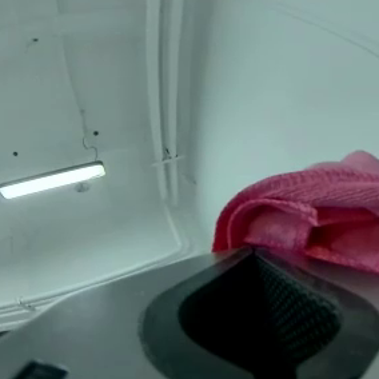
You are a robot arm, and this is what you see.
**Question:** Estimate how far from the lens the spot at column 215, row 105 is. Measure in centimeters.
**Answer:** From where the picture was taken, the spot at column 215, row 105 is about 162 cm away.

**Question:** The spot at column 212, row 186 to the spot at column 215, row 105, how far? Measure in centimeters.
**Answer:** The straight-line distance between the spot at column 212, row 186 and the spot at column 215, row 105 is 94 cm.

**Question:** Quick one: the spot at column 237, row 114 or the spot at column 107, row 104, which is farther out from the camera?
**Answer:** Comparing how far the spot at column 107, row 104 and the spot at column 237, row 114 are from the camera, the farther is the spot at column 107, row 104.

**Question:** depth of the spot at column 160, row 257
Measure in centimeters.
**Answer:** The spot at column 160, row 257 lies at roughly 270 cm from the camera.

**Question:** Roughly how far is the spot at column 107, row 104 from the spot at column 160, row 257 in the actual scene? Measure in centimeters.
**Answer:** Measured in 3D, the distance from the spot at column 107, row 104 to the spot at column 160, row 257 is 194 cm.

